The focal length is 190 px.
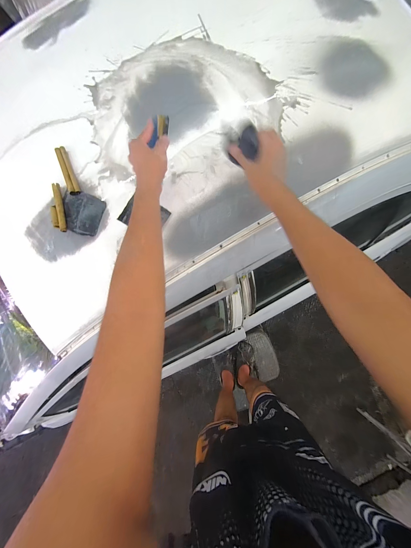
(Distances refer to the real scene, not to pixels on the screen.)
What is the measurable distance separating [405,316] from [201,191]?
0.454 meters

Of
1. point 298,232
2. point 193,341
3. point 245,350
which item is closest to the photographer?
point 298,232

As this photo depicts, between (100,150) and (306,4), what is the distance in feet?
2.193

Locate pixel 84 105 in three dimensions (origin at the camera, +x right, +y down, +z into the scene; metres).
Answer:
(-0.340, -0.474, 0.544)

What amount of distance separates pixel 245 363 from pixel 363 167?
3.503ft

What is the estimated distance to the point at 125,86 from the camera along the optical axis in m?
0.535

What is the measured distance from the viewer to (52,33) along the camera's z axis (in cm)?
58.2

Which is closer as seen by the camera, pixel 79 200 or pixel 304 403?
pixel 79 200

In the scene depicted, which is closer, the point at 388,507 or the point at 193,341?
the point at 193,341

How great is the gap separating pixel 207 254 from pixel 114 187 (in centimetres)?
31.0

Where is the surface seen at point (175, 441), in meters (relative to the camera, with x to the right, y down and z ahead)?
(-0.260, 1.454, 1.679)

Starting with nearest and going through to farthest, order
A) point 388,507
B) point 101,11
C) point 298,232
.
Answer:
point 298,232 → point 101,11 → point 388,507

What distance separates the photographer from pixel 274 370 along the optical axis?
1456 mm

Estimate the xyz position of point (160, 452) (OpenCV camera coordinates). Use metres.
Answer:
(-0.387, 1.533, 1.661)

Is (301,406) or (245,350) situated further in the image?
(301,406)

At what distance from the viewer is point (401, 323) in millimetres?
195

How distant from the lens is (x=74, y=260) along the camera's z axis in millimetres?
551

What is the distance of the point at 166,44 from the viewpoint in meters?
0.531

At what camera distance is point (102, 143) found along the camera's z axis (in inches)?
20.94

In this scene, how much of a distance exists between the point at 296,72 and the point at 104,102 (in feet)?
1.708

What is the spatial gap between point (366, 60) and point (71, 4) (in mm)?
866

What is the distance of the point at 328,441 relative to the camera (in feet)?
5.075

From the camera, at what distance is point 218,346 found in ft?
3.073
